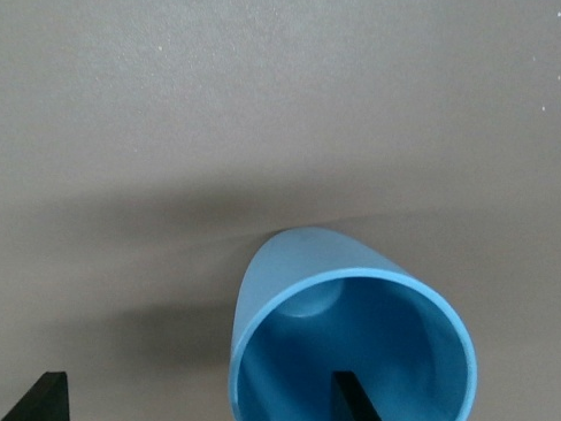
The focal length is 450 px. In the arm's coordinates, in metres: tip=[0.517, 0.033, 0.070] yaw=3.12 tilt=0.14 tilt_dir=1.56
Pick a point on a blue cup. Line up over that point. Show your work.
Blue cup: at (325, 306)
Going straight down, the gripper lands at: (208, 302)
Error right in the image ≈ 0.061 m
Error up in the image ≈ -0.002 m
Image right, in the arm's axes = (cos(yaw), sin(yaw)) = (cos(3.12), sin(3.12)) = (-1.000, 0.022)
Image up, in the arm's axes = (-sin(yaw), cos(yaw)) = (-0.022, -1.000)
Move = error right × image right + error up × image up = 0.061 × (-1.000, 0.022) + (-0.002) × (-0.022, -1.000) = (-0.061, 0.003) m
New position = tip + move = (0.517, 0.033) + (-0.061, 0.003) = (0.456, 0.036) m
Distance to move = √((-0.061)² + 0.003²) = 0.061 m
Lined up before the move (within 0.02 m)? 0.061 ≥ 0.02, so no
